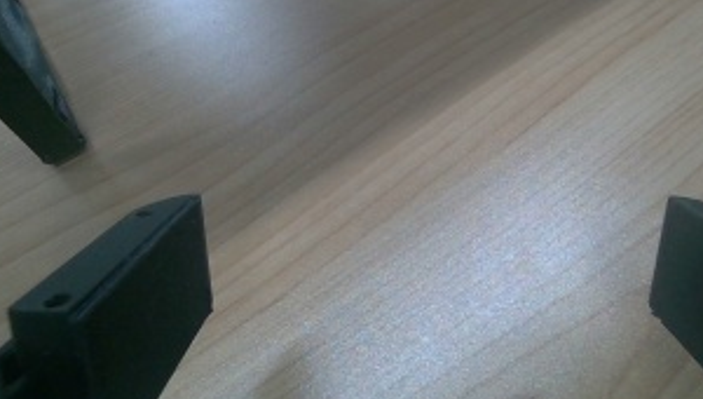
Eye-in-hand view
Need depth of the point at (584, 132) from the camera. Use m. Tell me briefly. The z-distance from the camera to the point at (584, 132) is 0.142 m.
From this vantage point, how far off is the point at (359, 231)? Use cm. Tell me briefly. In this image, the depth of the point at (359, 231) is roughly 13.6 cm.
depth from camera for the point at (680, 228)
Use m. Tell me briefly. Seen from the camera, the point at (680, 228) lies at a depth of 0.084 m.
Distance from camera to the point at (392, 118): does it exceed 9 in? no
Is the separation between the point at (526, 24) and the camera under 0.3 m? yes
